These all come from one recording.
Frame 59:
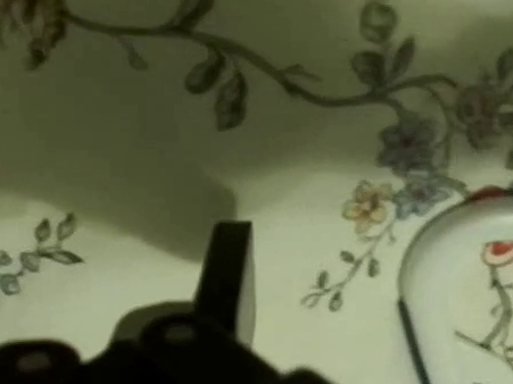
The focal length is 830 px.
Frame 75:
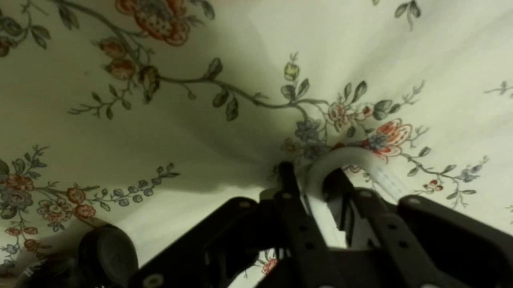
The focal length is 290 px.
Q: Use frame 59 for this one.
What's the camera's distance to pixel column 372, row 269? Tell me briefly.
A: That's 7.1 inches.
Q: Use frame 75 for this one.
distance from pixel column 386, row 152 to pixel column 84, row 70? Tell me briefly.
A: Straight line: 5.5 inches.
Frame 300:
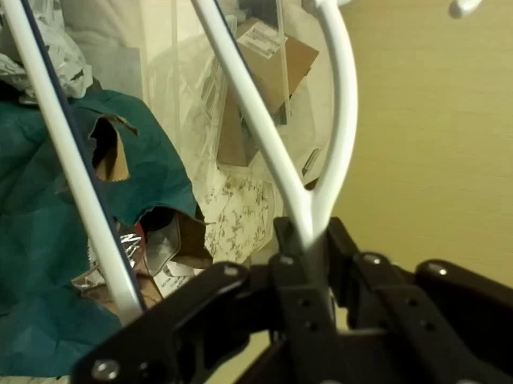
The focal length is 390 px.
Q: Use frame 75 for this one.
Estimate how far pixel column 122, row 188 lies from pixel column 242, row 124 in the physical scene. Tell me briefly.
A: I'd say 2.7 inches.
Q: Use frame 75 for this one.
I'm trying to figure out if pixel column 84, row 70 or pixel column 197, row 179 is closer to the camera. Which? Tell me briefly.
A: Pixel column 84, row 70 is closest.
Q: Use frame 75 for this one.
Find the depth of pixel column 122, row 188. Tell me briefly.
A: Somewhere near 5.6 inches.
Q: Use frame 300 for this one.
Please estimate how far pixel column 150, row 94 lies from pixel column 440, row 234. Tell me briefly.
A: Approximately 51.9 inches.
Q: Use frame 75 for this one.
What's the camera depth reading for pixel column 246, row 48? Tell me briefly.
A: Estimated at 4.5 inches.
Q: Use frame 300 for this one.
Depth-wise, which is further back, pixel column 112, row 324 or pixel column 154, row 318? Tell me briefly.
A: Pixel column 112, row 324 is farther.
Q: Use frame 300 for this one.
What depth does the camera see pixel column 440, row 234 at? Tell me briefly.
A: 60.3 inches from the camera.
